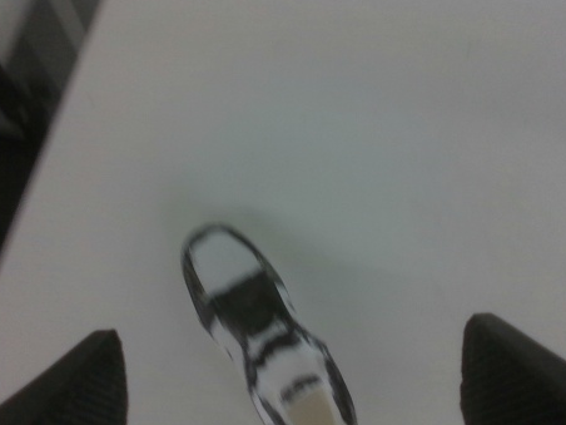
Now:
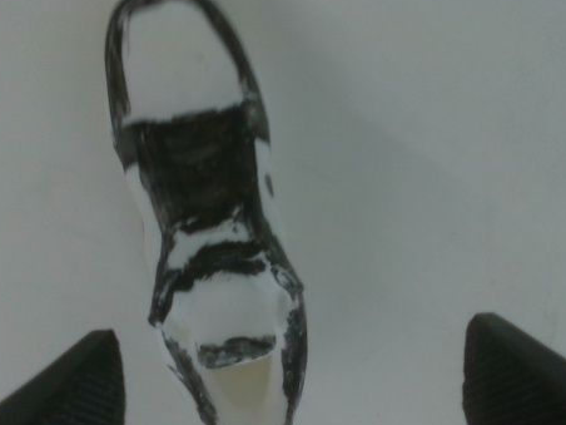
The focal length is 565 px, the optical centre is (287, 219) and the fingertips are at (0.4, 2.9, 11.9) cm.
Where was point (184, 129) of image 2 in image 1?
[236, 289]
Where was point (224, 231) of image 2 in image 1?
[272, 328]
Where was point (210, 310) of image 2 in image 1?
[279, 371]
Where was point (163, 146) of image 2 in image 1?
[228, 302]
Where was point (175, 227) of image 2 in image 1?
[246, 336]
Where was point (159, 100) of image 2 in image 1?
[220, 281]
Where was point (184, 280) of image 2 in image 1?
[259, 361]
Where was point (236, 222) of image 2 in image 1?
[276, 321]
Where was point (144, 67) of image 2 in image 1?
[207, 269]
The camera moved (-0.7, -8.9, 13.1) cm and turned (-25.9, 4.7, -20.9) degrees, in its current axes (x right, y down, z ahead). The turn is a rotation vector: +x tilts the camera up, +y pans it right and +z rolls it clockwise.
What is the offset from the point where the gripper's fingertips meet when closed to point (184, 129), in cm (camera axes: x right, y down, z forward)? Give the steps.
Same point in image 1: (236, 289)
Lens distortion: small
With the camera's turn undone = (236, 289) rotated by (25.9, -4.7, 20.9) degrees = (211, -3)
Shift in y = -3 - 129 = -132 px
Pixels from centre = -3 - 219 = -222 px
Depth = (focal length * move down - pixels from centre * move ahead) / shift = (565 * (-8.9) - (-222) * 13.1) / (-132) = (-5028.5 - (-2908.2)) / (-132) = -2120.3 / (-132) = 16.1 cm
Right of the camera = (x - centre x) * depth / focal length = (184 - 287) * 16.1 / 565 = -2.9 cm
Down from the camera = (y - centre y) * depth / focal length = (129 - 219) * 16.1 / 565 = -2.6 cm
Offset = (right, down, depth) - fingertips = (-2.9, -2.6, 16.1) - (0.4, 2.9, 11.9) = (-3.3, -5.5, 4.2) cm
Would the fingertips close on that exact spot? no
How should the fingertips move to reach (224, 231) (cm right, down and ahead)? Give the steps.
Same point in image 1: (272, 328)
Lens distortion: small
With the camera's turn undone = (272, 328) rotated by (25.9, -4.7, 20.9) degrees = (234, 51)
Shift in y = 51 - 231 = -180 px
Pixels from centre = 51 - 219 = -168 px
Depth = (focal length * move down - pixels from centre * move ahead) / shift = (565 * (-8.9) - (-168) * 13.1) / (-180) = (-5028.5 - (-2200.8)) / (-180) = -2827.7 / (-180) = 15.7 cm
Right of the camera = (x - centre x) * depth / focal length = (224 - 287) * 15.7 / 565 = -1.8 cm
Down from the camera = (y - centre y) * depth / focal length = (231 - 219) * 15.7 / 565 = 0.3 cm
Offset = (right, down, depth) - fingertips = (-1.8, 0.3, 15.7) - (0.4, 2.9, 11.9) = (-2.2, -2.6, 3.8) cm
Would the fingertips close on that exact spot? no
